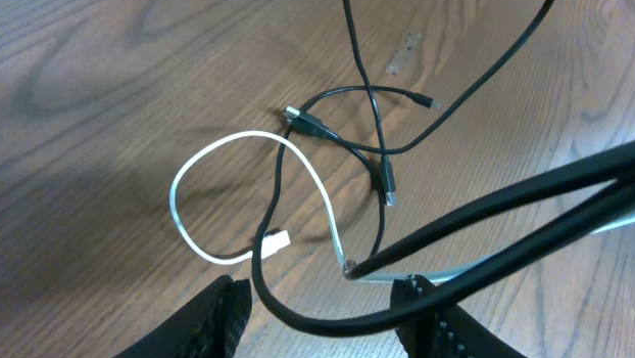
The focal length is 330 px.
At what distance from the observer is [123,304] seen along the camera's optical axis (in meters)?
0.226

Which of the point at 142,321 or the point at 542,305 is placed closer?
the point at 142,321

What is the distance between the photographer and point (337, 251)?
0.901 feet

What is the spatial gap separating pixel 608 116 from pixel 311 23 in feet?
1.334

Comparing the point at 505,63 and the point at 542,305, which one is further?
the point at 505,63

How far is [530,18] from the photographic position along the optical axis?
46.2cm

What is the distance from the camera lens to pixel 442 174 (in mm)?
329

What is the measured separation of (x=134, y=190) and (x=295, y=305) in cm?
15.1

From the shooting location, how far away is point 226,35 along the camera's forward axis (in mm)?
327

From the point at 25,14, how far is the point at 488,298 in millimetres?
472

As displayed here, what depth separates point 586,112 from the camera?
0.418 meters

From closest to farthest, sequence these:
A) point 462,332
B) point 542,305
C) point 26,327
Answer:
1. point 462,332
2. point 26,327
3. point 542,305

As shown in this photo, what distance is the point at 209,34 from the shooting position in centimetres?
32.3

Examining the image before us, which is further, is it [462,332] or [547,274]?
[547,274]

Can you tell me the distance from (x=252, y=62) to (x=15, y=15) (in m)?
0.198

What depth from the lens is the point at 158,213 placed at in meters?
0.253

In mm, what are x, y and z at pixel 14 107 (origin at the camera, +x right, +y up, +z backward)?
(-232, 55, -256)

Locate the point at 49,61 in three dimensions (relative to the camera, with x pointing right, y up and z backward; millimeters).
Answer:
(-222, 97, -275)

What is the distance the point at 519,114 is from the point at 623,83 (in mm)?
218

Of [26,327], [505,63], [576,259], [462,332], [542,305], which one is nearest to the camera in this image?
[462,332]

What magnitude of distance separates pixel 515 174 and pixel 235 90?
30.2 cm

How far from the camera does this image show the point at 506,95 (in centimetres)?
39.3

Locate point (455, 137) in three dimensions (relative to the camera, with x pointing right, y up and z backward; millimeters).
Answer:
(147, 44, -350)
